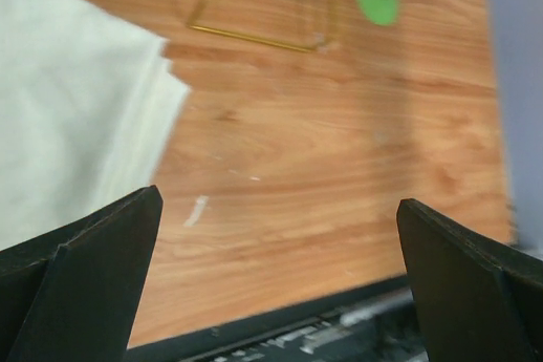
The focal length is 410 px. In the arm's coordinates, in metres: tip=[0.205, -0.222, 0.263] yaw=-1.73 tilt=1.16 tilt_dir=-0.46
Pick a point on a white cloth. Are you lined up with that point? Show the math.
White cloth: pixel (60, 97)
Where the gripper would land if lowered vertically: (115, 217)
Offset right in the picture ≈ -0.055 m
Offset up in the picture ≈ 0.092 m
Picture right, in the arm's axes = (cos(yaw), sin(yaw)) = (cos(-1.73), sin(-1.73)) = (-0.159, -0.987)
Picture up, in the arm's axes = (-sin(yaw), cos(yaw)) = (0.987, -0.159)
Move = offset right × picture right + offset up × picture up = -0.055 × (-0.159, -0.987) + 0.092 × (0.987, -0.159) = (0.100, 0.040) m
Goal = tip + move = (0.205, -0.222) + (0.100, 0.040) = (0.305, -0.182) m
Length of the move = √(0.100² + 0.040²) = 0.108 m
Lined up (within 0.02 m)? 0.108 ≥ 0.02, so no
